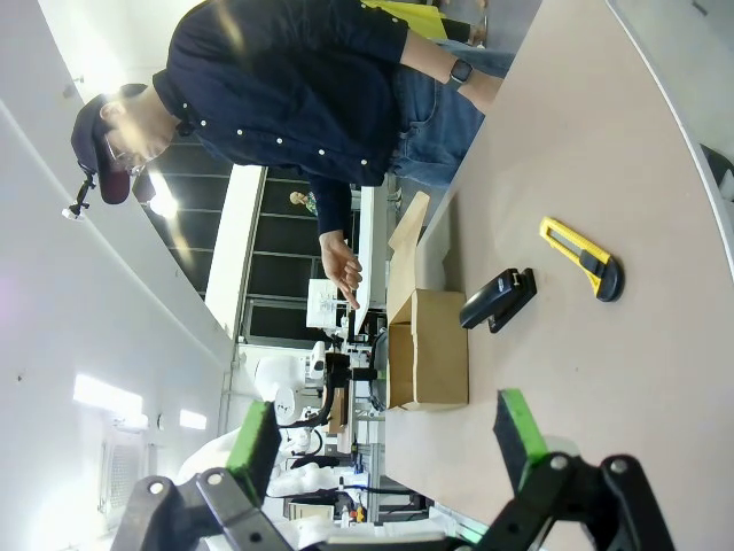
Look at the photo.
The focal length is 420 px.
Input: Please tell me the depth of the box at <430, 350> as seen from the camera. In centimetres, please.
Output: Roughly 63.0 cm from the viewpoint.
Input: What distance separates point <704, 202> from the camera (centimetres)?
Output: Around 20.4 cm.
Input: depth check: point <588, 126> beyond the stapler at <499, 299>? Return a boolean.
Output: false
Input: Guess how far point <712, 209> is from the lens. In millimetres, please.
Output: It's roughly 198 mm from the lens.
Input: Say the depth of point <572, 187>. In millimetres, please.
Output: Close to 371 mm.
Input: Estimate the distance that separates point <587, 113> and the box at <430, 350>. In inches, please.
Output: Best guess: 16.2 in.
